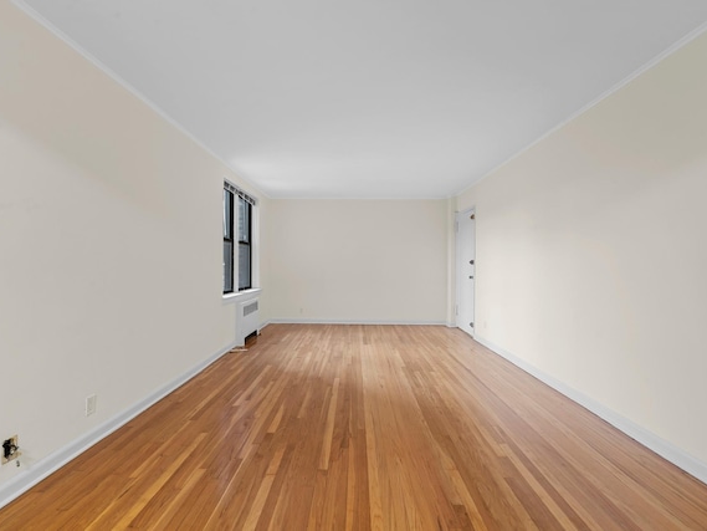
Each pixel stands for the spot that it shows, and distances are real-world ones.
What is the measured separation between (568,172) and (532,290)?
4.22 feet

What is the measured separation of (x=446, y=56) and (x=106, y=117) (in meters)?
2.29

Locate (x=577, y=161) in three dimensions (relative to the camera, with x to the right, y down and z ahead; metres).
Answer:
(1.94, -0.91, 3.16)

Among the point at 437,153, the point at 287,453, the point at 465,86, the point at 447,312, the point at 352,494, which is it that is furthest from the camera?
the point at 447,312

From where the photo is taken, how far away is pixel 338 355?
468 centimetres

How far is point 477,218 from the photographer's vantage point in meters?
5.66

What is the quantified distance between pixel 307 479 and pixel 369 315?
17.2 ft

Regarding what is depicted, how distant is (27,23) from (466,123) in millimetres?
3140

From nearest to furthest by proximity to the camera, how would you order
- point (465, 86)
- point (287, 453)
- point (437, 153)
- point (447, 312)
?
1. point (287, 453)
2. point (465, 86)
3. point (437, 153)
4. point (447, 312)

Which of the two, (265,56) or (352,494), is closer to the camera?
(352,494)

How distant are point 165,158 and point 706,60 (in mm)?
3814

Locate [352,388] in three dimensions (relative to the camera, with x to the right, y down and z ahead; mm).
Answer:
(-19, 1180, 3407)

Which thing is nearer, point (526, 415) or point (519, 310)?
point (526, 415)

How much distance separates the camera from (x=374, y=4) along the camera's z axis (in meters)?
1.80

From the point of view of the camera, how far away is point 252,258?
6.31m

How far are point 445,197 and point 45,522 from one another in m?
6.74

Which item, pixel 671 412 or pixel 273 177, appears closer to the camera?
pixel 671 412

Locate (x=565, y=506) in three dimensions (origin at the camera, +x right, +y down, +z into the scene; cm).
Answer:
(104, 118, 178)

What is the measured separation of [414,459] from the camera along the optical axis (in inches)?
85.2

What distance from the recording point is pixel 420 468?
2.07 metres

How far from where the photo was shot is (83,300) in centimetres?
216

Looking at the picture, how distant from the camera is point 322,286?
713cm

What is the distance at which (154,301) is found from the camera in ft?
9.74
